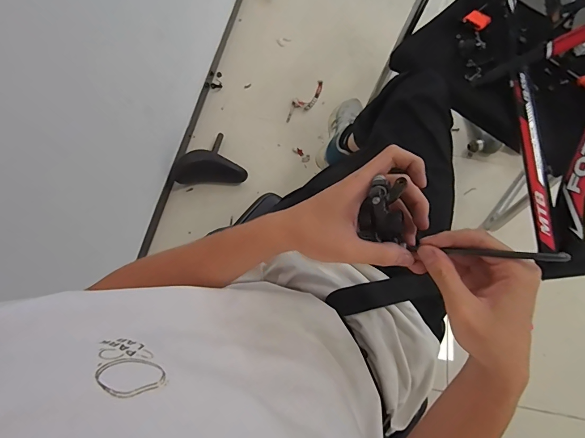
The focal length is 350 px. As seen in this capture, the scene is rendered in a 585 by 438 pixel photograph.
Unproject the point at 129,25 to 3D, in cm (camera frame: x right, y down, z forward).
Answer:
(-40.4, -48.3, 87.9)

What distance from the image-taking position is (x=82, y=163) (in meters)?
0.922

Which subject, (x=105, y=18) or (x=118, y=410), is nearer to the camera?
(x=118, y=410)

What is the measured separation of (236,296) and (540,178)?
723 millimetres

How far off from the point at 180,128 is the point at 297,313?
3.099 ft

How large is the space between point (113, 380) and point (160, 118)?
96.3 cm

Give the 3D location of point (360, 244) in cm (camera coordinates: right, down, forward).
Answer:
(5.8, 2.1, 29.8)

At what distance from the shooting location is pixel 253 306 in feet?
1.172

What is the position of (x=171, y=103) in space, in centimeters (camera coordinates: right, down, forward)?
(-37.6, -35.9, 109.8)

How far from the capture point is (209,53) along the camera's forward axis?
130.5 centimetres

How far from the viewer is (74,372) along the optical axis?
21.3 centimetres

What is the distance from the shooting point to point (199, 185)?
118.6 cm

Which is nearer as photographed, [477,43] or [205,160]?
[477,43]

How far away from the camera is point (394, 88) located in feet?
1.930

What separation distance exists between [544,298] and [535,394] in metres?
0.280

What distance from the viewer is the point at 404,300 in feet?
1.460

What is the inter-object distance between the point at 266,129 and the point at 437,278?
1083 mm

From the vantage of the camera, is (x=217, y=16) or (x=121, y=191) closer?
(x=121, y=191)

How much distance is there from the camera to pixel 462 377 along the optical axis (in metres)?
0.324

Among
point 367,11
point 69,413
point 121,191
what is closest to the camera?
point 69,413

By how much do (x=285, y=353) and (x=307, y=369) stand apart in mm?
25

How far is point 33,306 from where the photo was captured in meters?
0.233

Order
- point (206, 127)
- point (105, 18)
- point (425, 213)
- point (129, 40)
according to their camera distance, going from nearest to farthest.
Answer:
1. point (425, 213)
2. point (105, 18)
3. point (129, 40)
4. point (206, 127)
